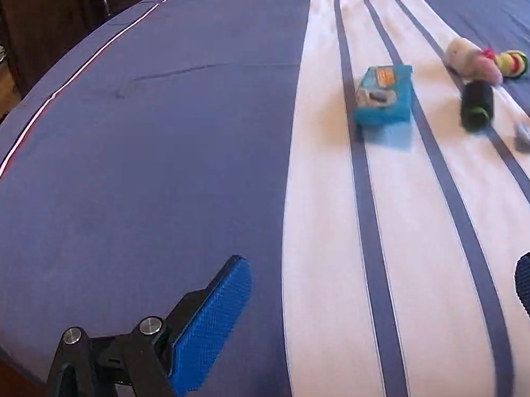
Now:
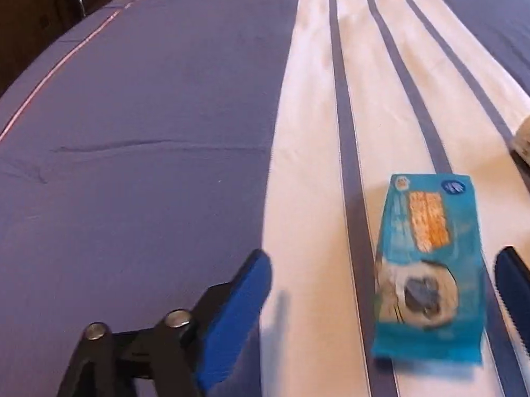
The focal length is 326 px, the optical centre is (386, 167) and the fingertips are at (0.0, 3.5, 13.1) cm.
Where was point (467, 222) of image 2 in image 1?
[405, 76]
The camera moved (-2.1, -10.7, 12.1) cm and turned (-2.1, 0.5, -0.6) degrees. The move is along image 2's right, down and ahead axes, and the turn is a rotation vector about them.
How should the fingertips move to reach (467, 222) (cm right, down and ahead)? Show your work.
Match in image 1: (405, 76)
Lens distortion: small
Without the rotation = (405, 76) rotated by (2.1, -0.5, 0.6) degrees = (403, 63)
Shift in y = 63 − 222 = -159 px
Pixels from centre = 63 − 167 = -104 px
Depth = (focal length × move down − pixels from centre × move ahead) ÷ shift = (326 × (-10.7) − (-104) × 12.1) ÷ (-159) = (-3488.2 − (-1258.4)) ÷ (-159) = -2229.8 ÷ (-159) = 14.0 cm
Right of the camera ≈ 3.6 cm
Down from the camera ≈ 2.5 cm
Offset = (right, down, depth) − fingertips = (3.6, 2.5, 14.0) − (0.0, 3.5, 13.1) = (3.6, -1.0, 0.9) cm
Between the fingers? maybe
